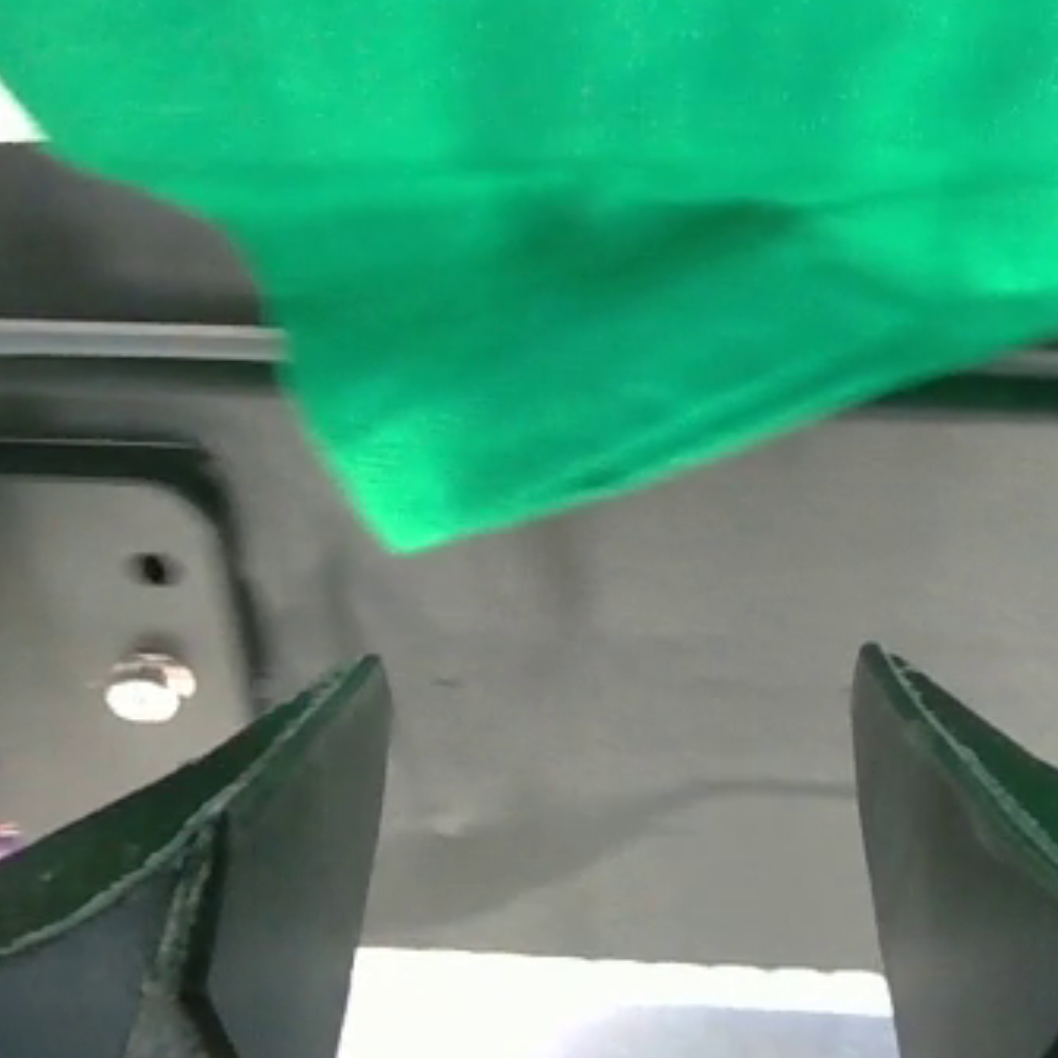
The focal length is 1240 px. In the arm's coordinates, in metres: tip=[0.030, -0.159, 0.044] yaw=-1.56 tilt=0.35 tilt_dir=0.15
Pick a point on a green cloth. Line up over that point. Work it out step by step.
Green cloth: pixel (630, 121)
Going straight down, the gripper lands at: (625, 532)
Error right in the picture ≈ 0.001 m
Error up in the picture ≈ 0.058 m
Picture right, in the arm's axes = (cos(yaw), sin(yaw)) = (cos(-1.56), sin(-1.56)) = (0.011, -1.000)
Picture up, in the arm's axes = (-sin(yaw), cos(yaw)) = (1.000, 0.011)
Move = error right × picture right + error up × picture up = 0.001 × (0.011, -1.000) + 0.058 × (1.000, 0.011) = (0.058, 0.000) m
Target = tip + move = (0.030, -0.159) + (0.058, 0.000) = (0.088, -0.159) m
Length of the move = √(0.058² + 0.000²) = 0.058 m
Lined up to begin with (within 0.02 m)? 0.058 ≥ 0.02, so no
